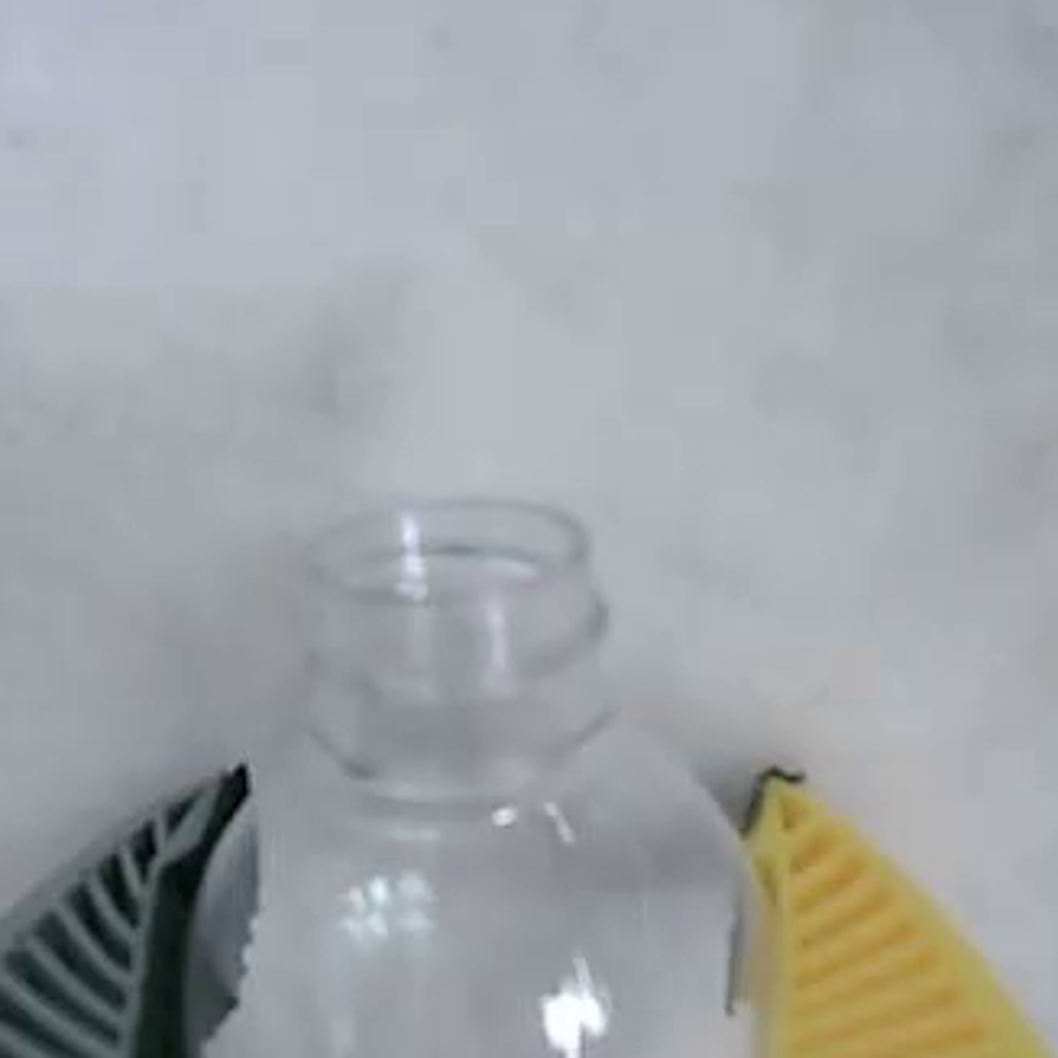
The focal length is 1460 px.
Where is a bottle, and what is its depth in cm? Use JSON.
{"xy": [496, 1030], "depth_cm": 12.2}
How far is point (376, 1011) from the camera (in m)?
0.122
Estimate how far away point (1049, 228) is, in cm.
10.8
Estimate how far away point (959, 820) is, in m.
0.126
